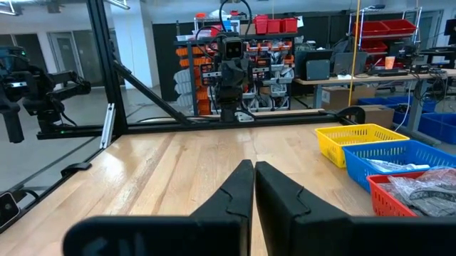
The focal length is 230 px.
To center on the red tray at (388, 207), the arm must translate right.
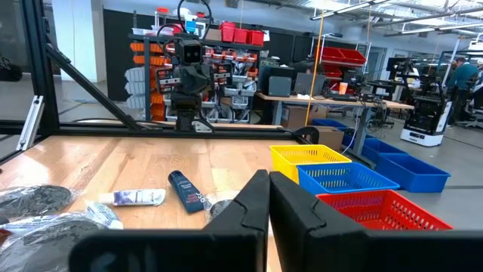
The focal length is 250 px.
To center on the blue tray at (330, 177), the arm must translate right.
